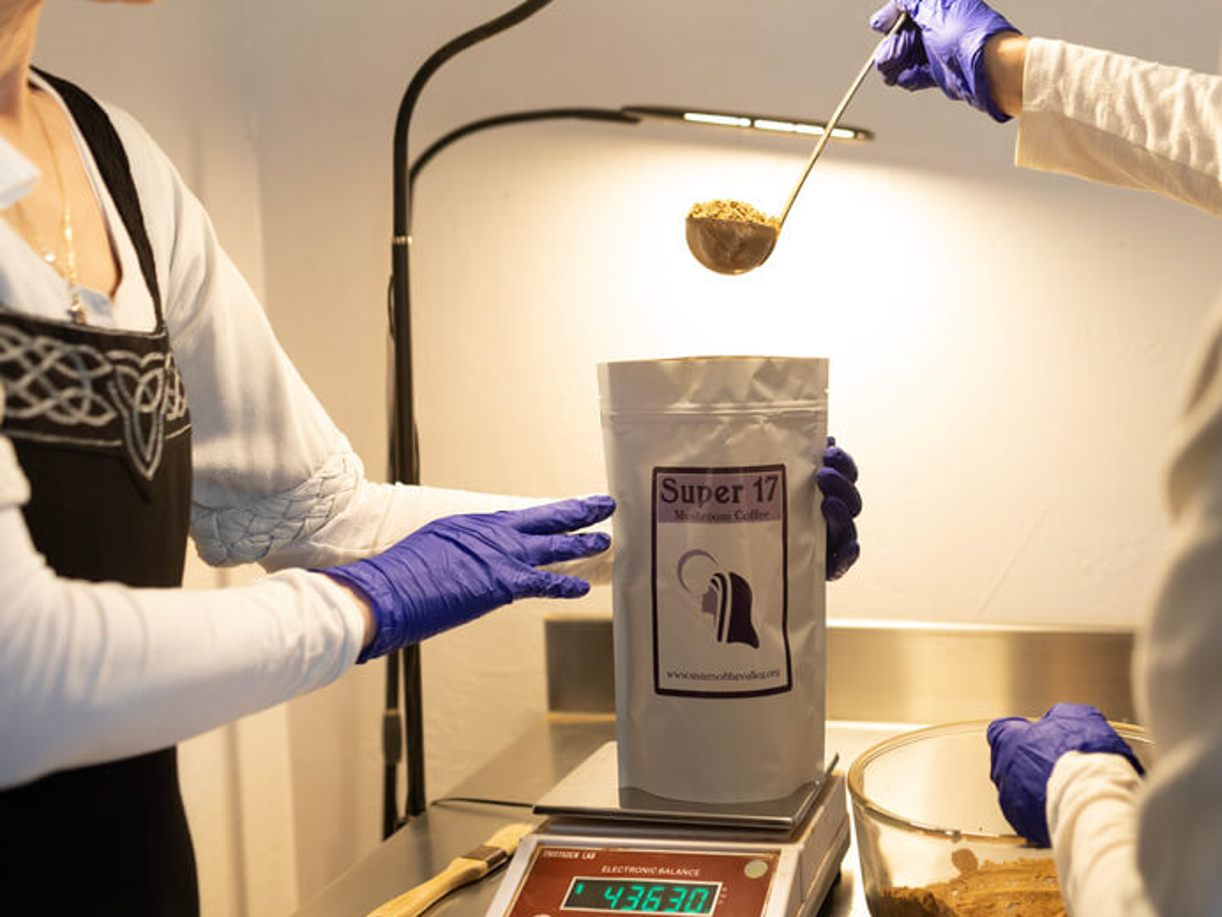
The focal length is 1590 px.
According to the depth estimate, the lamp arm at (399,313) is 1.4 m from the camera.
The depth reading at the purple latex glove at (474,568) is 1.1 m.
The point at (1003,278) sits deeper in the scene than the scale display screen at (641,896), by 0.6 m.
